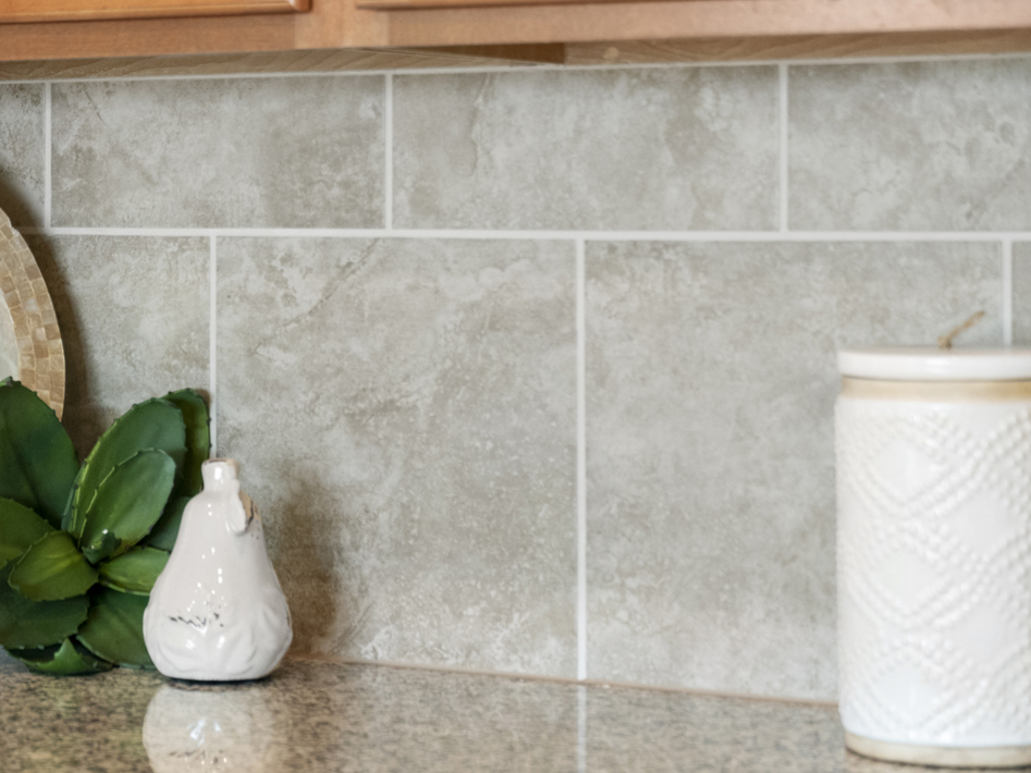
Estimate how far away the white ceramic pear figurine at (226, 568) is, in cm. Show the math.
Endpoints: (202, 465), (268, 674)
Real size: about 17.6 cm
Size in pixels = sqrt((268 - 202)^2 + (674 - 465)^2) = 219 px
Focal length: about 3300 px
Distance = focal length * real size / size in pixels = 3300 * 17.6 / 219 = 265.2 cm
